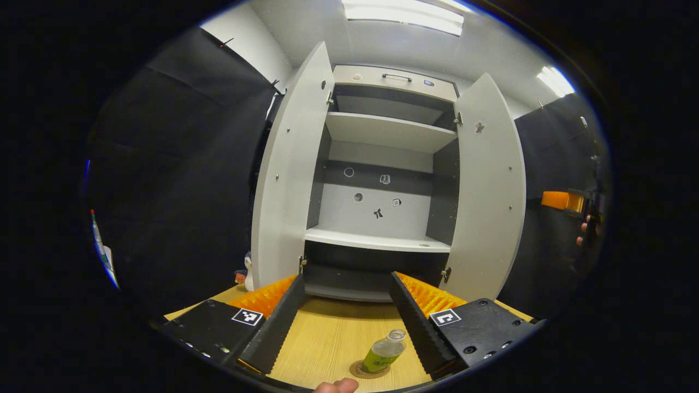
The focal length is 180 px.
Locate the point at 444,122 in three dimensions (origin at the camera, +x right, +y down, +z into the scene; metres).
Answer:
(0.383, -0.350, 0.564)

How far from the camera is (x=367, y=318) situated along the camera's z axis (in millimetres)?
471

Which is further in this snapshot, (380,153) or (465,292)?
(380,153)

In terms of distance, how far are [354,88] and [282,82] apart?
0.95 metres

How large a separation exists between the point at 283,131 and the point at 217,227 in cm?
78.9

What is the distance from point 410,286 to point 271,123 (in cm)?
126.9

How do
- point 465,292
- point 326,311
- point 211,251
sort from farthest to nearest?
point 211,251
point 326,311
point 465,292

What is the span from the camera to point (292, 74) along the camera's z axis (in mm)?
1430

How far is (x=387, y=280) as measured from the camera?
584mm

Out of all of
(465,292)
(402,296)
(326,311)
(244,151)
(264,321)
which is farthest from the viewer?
(244,151)

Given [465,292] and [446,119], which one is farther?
[446,119]

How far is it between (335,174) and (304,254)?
41.1cm

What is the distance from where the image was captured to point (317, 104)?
0.40 meters

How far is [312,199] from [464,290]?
53.6 cm

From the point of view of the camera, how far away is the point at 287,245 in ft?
1.09

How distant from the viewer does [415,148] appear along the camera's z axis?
706mm

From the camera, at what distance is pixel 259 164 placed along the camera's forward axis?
1.00 metres

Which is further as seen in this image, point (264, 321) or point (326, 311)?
point (326, 311)

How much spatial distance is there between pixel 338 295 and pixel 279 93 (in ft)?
4.90

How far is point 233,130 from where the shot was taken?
0.75m

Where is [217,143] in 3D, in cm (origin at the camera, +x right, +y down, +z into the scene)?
(-67.1, -31.9, 65.8)

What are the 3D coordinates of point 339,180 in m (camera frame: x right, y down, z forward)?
(-0.039, -0.087, 0.737)

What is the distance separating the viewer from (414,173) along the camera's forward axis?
2.394 feet
